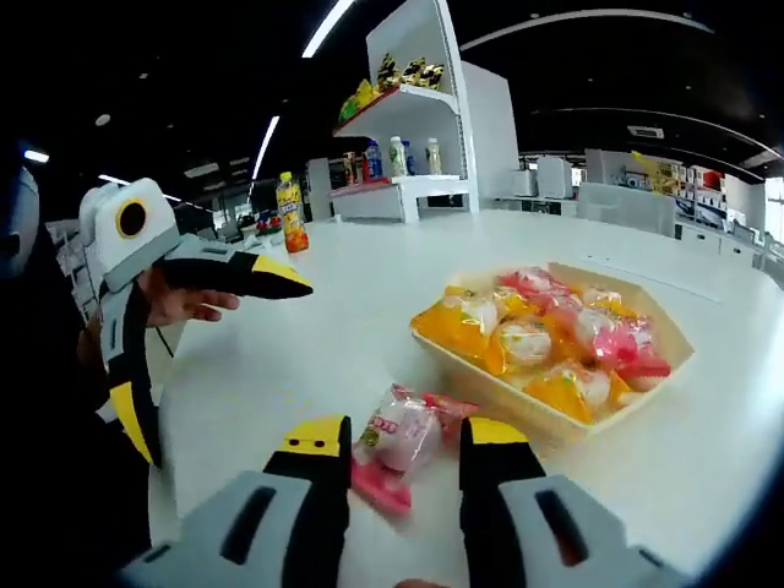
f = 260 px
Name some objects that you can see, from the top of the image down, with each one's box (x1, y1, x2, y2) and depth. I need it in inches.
- yellow snack bag: [355, 80, 380, 109], 36.0 in
- white display shelf: [333, 85, 458, 140], 39.9 in
- white bottle: [390, 136, 407, 176], 34.9 in
- white bottle: [426, 138, 442, 175], 37.6 in
- orange juice bottle: [277, 172, 309, 254], 22.7 in
- white display shelf: [331, 175, 469, 223], 33.9 in
- beige tray: [413, 262, 693, 446], 4.4 in
- yellow snack bag: [410, 287, 500, 360], 5.7 in
- yellow snack bag: [524, 360, 630, 424], 3.6 in

